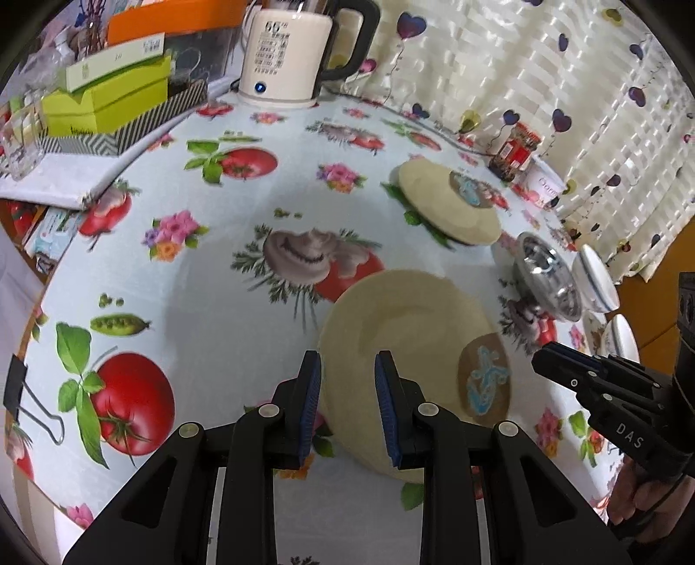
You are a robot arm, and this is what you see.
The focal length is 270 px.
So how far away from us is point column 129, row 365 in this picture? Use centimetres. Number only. 12.4
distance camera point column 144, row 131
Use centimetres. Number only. 23.4
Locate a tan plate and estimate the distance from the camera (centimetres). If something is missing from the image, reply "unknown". column 404, row 330, 17.6 cm
